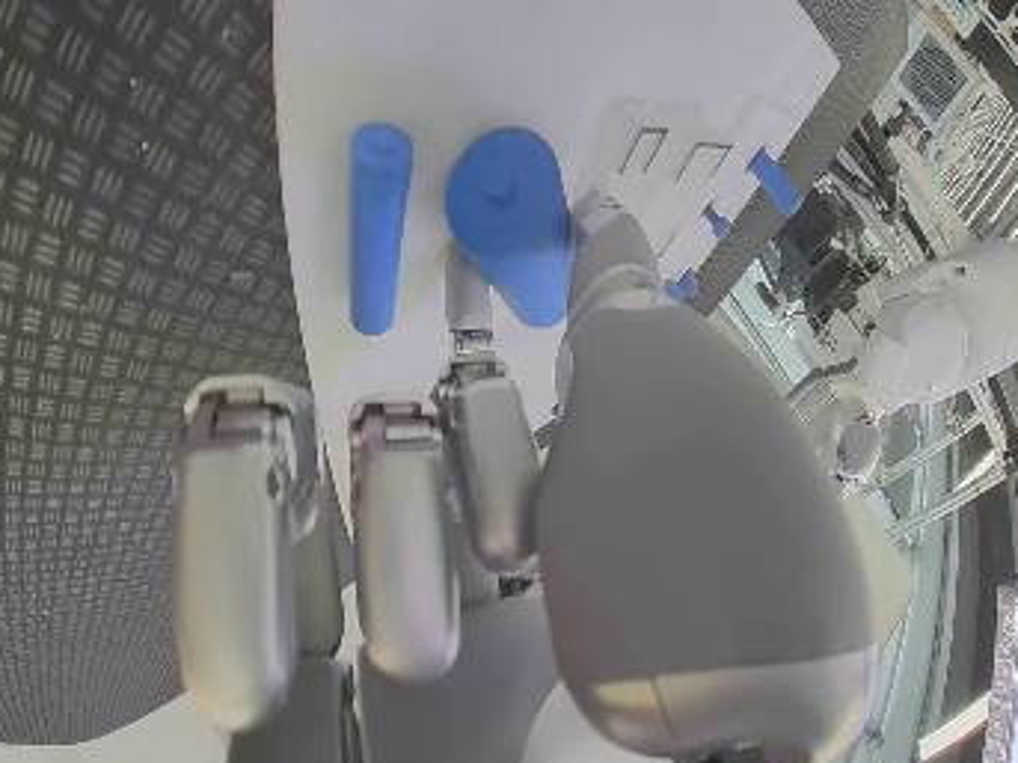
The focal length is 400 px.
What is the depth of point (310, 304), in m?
0.11
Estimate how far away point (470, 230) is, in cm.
11.1
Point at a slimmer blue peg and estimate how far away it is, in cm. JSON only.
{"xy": [381, 224], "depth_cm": 8.5}
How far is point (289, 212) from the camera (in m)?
0.08
